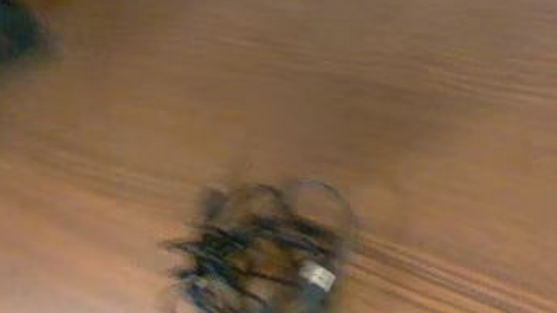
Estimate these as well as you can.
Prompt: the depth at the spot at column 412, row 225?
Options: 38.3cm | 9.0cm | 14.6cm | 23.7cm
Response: 38.3cm

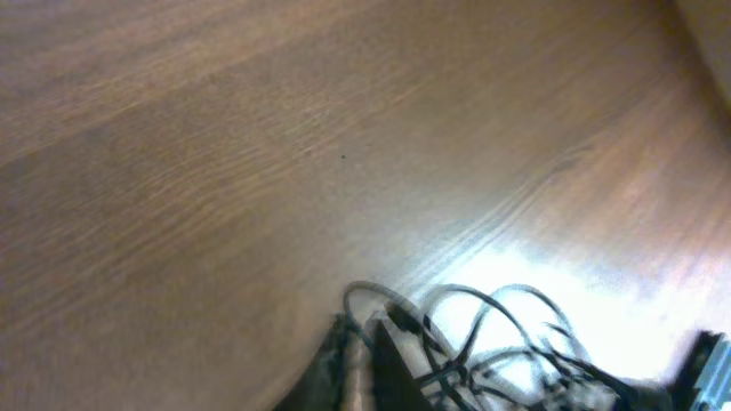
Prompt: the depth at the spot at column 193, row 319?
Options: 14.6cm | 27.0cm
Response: 27.0cm

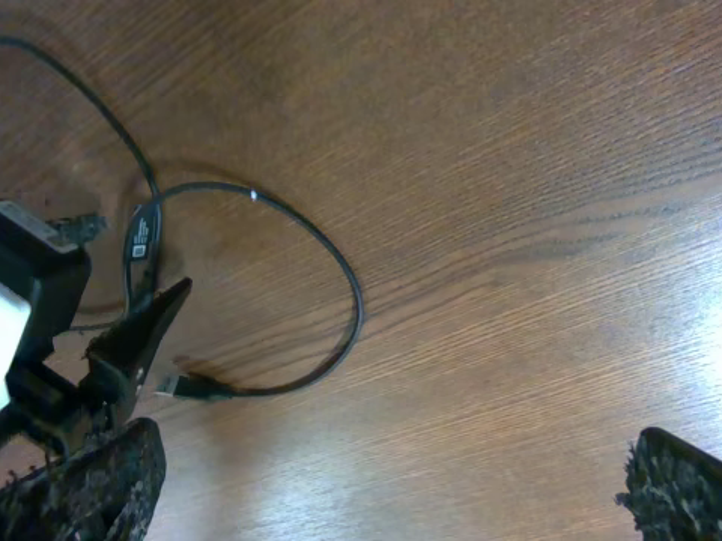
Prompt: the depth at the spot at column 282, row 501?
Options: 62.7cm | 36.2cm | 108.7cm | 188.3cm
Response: 36.2cm

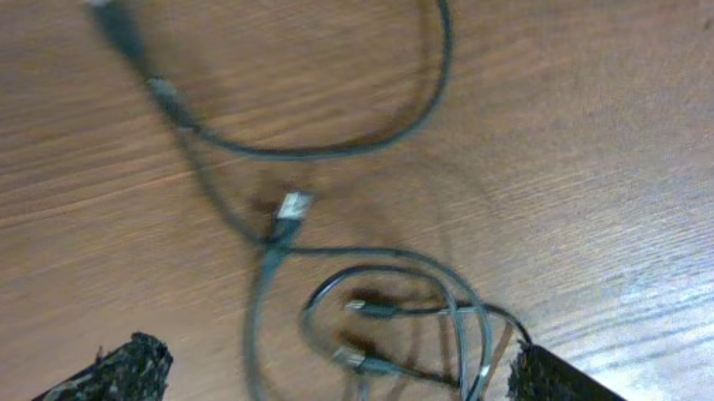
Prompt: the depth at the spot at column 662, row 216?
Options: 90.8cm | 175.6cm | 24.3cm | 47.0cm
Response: 24.3cm

